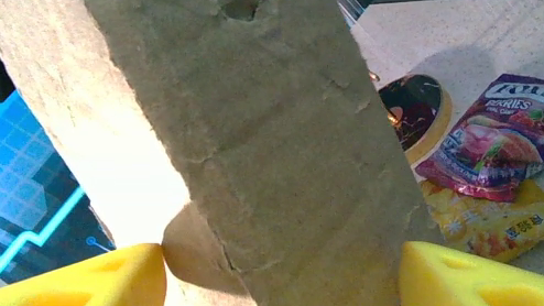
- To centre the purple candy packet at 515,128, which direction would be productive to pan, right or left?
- Right.
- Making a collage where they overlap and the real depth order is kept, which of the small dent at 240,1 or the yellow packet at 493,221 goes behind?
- The yellow packet.
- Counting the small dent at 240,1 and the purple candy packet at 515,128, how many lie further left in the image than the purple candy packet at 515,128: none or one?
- One.
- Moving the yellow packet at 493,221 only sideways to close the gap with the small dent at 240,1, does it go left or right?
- Left.
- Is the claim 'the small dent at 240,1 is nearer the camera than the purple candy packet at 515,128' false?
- No.
